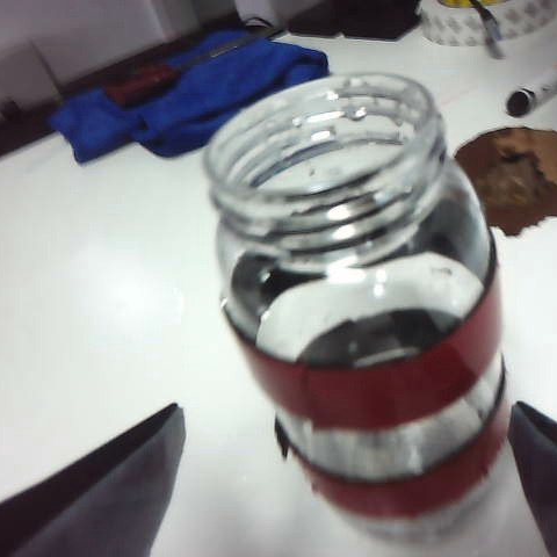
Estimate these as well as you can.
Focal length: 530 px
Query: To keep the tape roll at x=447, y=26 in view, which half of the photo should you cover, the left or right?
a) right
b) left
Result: b) left
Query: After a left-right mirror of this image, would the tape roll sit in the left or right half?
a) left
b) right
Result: a) left
